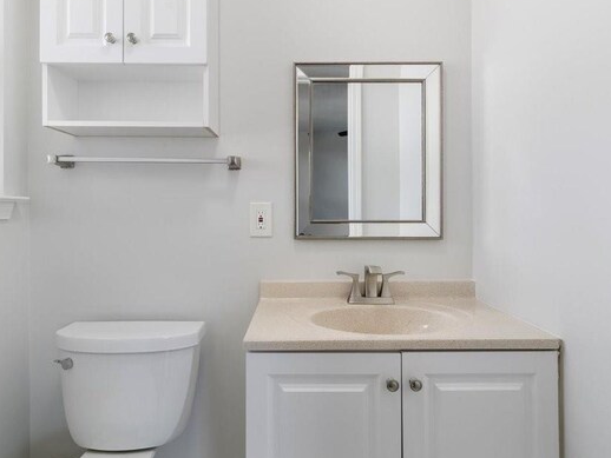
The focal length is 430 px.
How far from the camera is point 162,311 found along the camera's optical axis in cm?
160

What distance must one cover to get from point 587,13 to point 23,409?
2.08 meters

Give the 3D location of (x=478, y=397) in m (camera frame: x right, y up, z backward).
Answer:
(0.43, -0.42, -1.12)

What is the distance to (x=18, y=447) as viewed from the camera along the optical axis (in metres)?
1.54

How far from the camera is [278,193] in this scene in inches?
62.6

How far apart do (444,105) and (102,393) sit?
1.52 metres

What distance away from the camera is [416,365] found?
112 centimetres

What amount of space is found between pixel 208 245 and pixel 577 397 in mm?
1181

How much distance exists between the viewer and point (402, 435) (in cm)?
112

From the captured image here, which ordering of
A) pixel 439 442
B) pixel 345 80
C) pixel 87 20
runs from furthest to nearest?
pixel 345 80, pixel 87 20, pixel 439 442

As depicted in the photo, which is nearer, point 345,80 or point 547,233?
point 547,233

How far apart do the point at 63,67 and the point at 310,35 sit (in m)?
0.85

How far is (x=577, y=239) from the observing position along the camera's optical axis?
3.37ft

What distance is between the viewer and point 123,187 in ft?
5.16

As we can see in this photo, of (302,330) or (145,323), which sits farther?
(145,323)

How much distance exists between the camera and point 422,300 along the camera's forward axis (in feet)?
5.21

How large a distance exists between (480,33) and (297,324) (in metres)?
1.18

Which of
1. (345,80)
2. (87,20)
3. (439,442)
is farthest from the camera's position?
(345,80)

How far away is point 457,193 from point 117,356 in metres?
1.29

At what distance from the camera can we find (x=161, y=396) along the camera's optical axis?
1383mm

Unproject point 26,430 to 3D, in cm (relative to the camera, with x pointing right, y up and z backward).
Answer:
(-101, -73, -159)

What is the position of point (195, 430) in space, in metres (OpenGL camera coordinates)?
(-0.40, -0.73, -1.61)

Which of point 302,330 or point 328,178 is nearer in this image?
point 302,330
